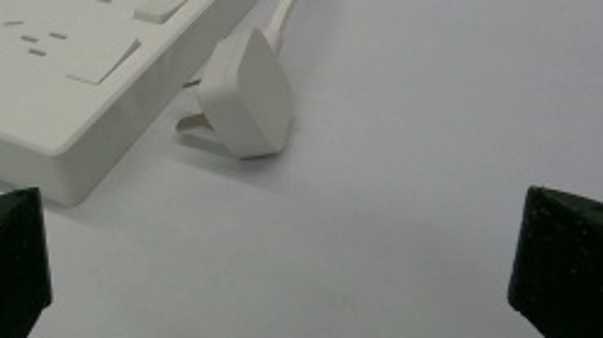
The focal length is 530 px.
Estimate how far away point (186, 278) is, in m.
0.156
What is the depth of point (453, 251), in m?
0.162
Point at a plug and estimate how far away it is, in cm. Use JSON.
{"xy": [244, 91], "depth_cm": 17.1}
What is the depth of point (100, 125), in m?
0.176
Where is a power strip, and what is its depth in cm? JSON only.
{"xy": [27, 98], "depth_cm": 17.9}
